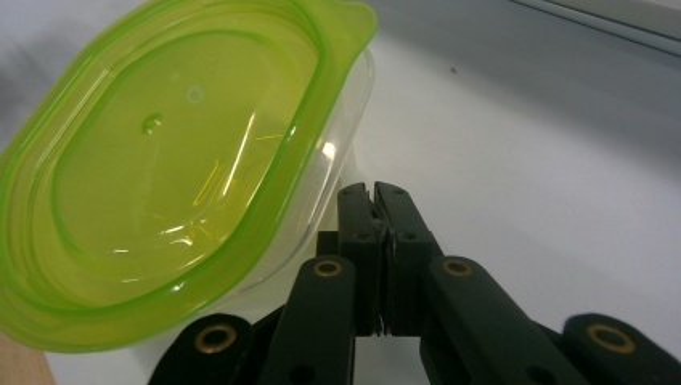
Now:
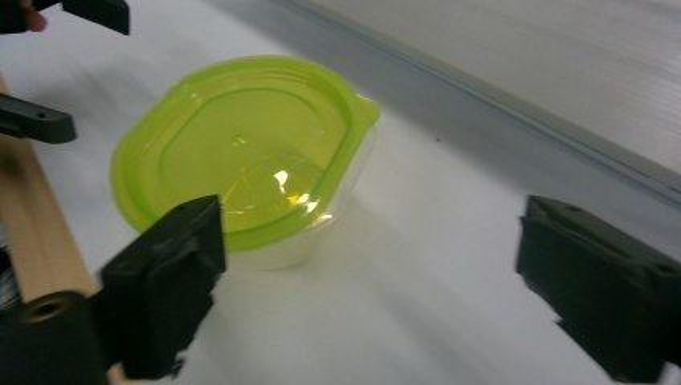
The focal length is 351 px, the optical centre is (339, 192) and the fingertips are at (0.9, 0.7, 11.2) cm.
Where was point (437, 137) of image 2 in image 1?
[452, 67]
